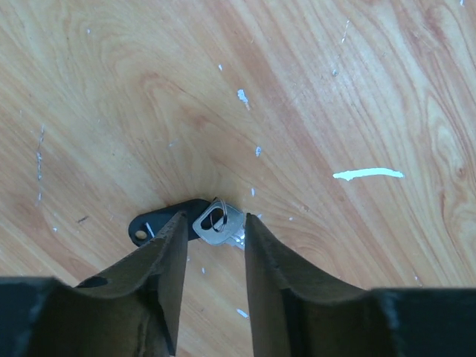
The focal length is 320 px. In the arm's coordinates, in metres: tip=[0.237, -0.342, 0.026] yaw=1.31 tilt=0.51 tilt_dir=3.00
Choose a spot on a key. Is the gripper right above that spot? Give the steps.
Key: pixel (219, 224)
Going straight down, the gripper lands at: (217, 209)
Gap right in the picture ≈ 0.001 m
Gap up in the picture ≈ -0.007 m
Picture right, in the arm's axes = (cos(yaw), sin(yaw)) = (cos(1.31), sin(1.31)) = (0.258, 0.966)
Picture up, in the arm's axes = (-sin(yaw), cos(yaw)) = (-0.966, 0.258)
Move = gap right * picture right + gap up * picture up = 0.001 * (0.258, 0.966) + (-0.007) * (-0.966, 0.258) = (0.007, -0.001) m
Target = tip + move = (0.237, -0.342) + (0.007, -0.001) = (0.244, -0.343) m
Distance to move = sqrt(0.007^2 + (-0.001)^2) = 0.007 m
Lined up (within 0.02 m)? 0.007 < 0.02, so yes
